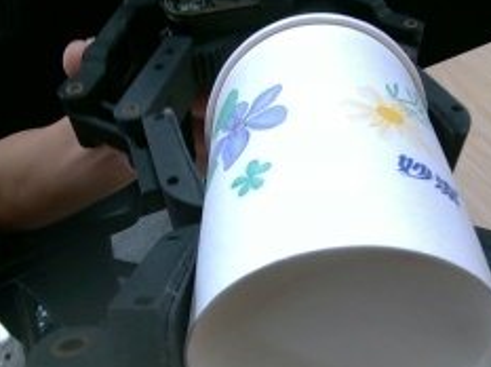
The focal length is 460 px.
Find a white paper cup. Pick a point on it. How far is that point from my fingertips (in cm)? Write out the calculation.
Where the fingertips would meet: at (326, 256), depth ≈ 11.2 cm
White paper cup: at (348, 346), depth ≈ 6.8 cm
Forward = object depth − fingertip depth = 6.8 − 11.2 = -4.4 cm
Right of the fingertips ≈ 0.0 cm
Down from the fingertips ≈ 1.1 cm
Distance = √(forward² + right² + down²) = √((-4.4)² + 0.0² + 1.1²) = 4.5 cm
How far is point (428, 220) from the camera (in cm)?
6.1
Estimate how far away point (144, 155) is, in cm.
12.6
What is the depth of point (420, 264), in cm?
5.7
